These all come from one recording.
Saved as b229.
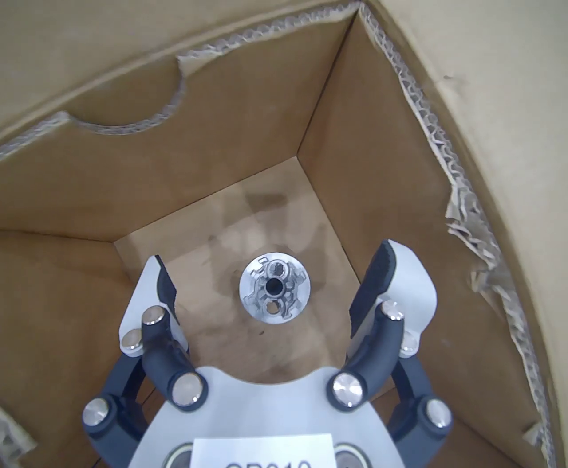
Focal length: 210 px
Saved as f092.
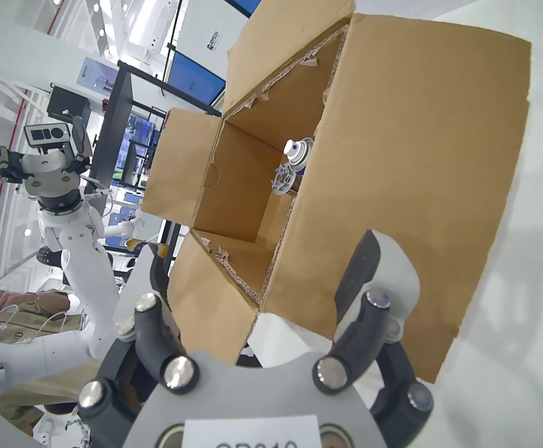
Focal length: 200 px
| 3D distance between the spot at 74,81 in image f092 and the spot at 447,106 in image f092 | 405.5 centimetres |
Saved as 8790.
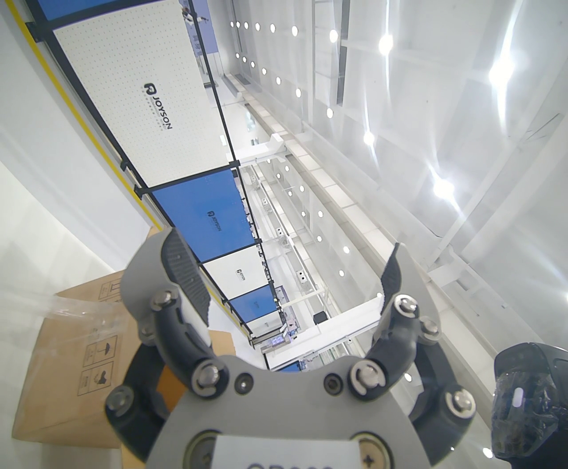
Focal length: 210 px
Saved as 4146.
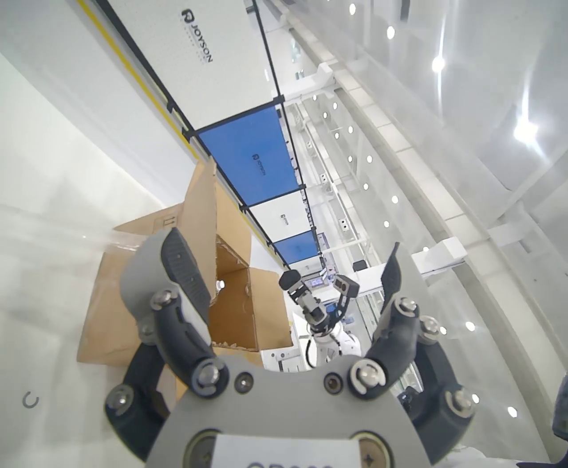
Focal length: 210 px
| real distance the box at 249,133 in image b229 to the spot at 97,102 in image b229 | 9.1 centimetres |
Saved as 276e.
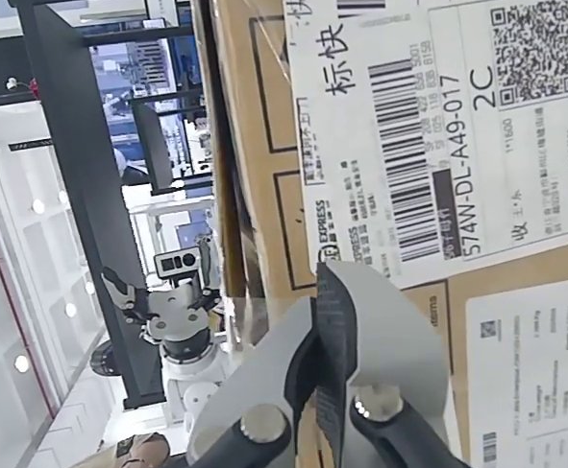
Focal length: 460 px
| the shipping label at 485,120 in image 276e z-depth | 12.9 centimetres |
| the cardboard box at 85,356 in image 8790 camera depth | 28.5 centimetres |
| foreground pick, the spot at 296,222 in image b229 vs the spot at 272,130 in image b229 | the spot at 272,130 in image b229 |
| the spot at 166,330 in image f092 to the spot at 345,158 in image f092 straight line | 14.4 centimetres |
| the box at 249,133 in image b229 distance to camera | 15.6 centimetres |
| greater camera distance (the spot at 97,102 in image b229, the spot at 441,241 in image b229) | the spot at 441,241 in image b229 |
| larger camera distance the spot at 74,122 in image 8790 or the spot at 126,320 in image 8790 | the spot at 74,122 in image 8790 |
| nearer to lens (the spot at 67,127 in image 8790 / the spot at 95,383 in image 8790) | the spot at 95,383 in image 8790 |
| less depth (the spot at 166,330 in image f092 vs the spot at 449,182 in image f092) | the spot at 166,330 in image f092 |
